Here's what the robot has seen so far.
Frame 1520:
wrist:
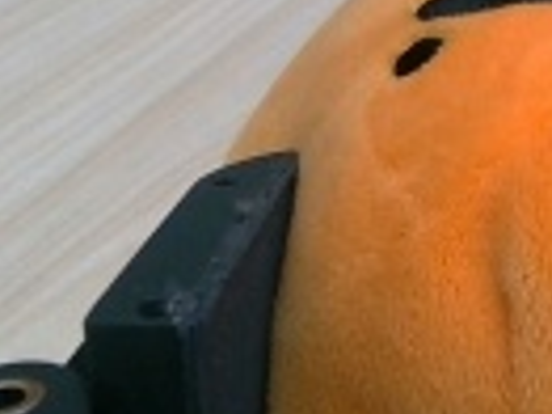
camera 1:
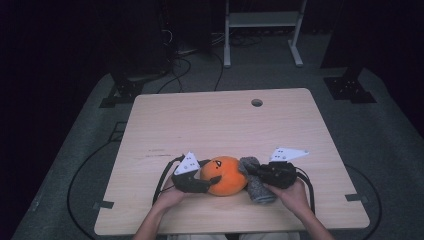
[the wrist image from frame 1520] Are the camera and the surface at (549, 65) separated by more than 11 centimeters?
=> no
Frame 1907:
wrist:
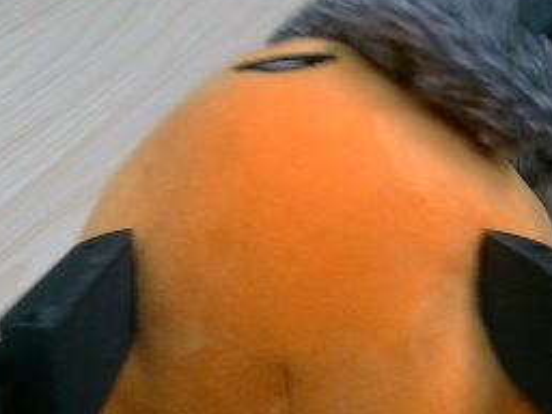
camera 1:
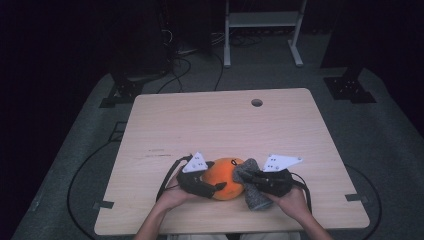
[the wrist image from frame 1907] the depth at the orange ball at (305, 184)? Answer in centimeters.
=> 9.3 centimeters
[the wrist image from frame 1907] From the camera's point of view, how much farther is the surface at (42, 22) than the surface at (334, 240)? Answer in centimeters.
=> 22.7 centimeters
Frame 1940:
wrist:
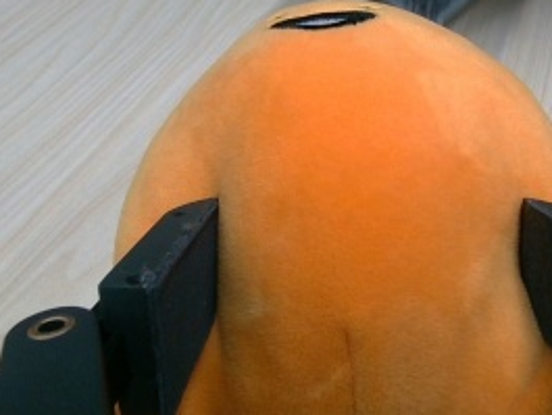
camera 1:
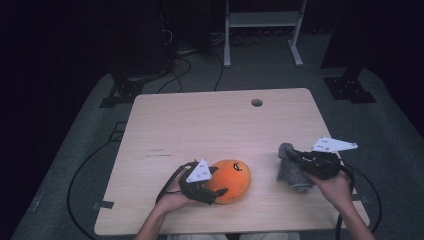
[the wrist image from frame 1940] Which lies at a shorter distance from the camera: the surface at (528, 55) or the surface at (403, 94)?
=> the surface at (403, 94)
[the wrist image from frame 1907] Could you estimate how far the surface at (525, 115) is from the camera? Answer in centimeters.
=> 11.2 centimeters
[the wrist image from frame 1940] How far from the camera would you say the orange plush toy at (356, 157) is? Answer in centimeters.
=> 8.5 centimeters
